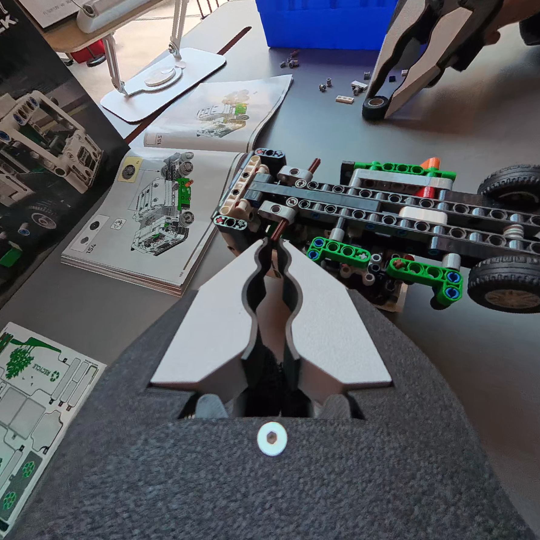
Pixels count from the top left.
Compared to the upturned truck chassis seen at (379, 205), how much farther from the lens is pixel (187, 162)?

about 16.9cm

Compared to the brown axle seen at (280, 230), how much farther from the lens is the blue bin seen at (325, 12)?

about 22.7cm

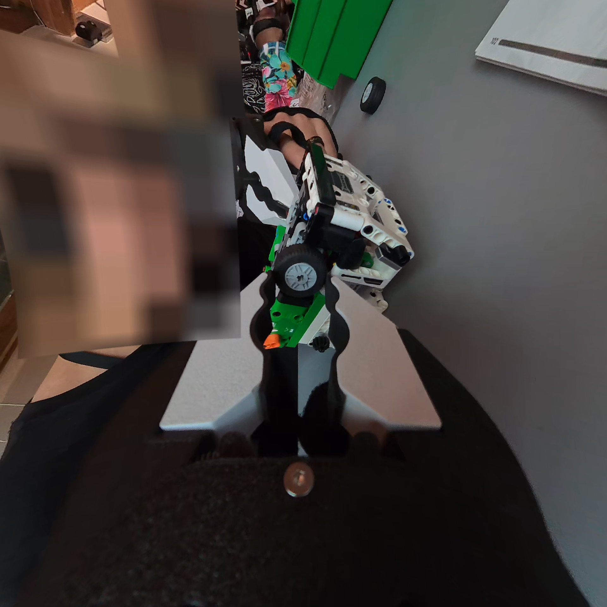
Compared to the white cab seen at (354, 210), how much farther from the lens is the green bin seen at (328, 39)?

about 17.9cm

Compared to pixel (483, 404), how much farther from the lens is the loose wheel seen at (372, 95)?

about 14.7cm

